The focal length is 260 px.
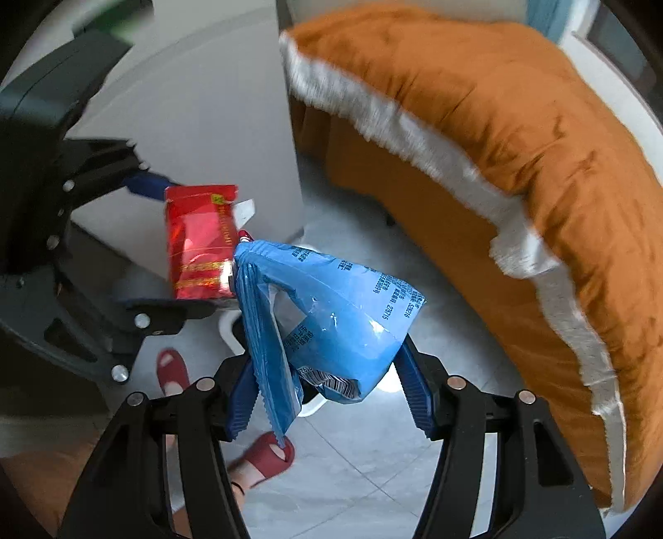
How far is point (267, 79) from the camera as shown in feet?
0.822

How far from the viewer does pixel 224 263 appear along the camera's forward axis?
0.140 meters

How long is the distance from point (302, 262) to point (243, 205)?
0.098 metres

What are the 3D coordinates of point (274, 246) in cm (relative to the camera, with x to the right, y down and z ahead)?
(-2.5, -1.1, 11.1)

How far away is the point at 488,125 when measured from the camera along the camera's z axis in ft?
0.856

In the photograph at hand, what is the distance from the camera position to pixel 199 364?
25.10 inches

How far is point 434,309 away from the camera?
2.271 feet

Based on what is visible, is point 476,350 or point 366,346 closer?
point 366,346

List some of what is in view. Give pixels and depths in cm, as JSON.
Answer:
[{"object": "crumpled blue plastic snack bag", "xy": [332, 315], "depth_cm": 9.4}, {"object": "grey tiled floor", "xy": [373, 477], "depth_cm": 53.2}]

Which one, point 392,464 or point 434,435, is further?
point 392,464

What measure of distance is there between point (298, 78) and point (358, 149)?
8.29 inches

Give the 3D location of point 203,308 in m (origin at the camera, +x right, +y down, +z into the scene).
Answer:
(-0.070, 0.020, 0.127)

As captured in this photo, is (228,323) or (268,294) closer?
(268,294)

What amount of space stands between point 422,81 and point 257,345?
0.407m

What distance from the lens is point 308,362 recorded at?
100 mm

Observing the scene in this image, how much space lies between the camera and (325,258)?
112 mm

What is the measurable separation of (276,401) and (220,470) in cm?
5.2

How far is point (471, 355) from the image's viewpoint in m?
0.643
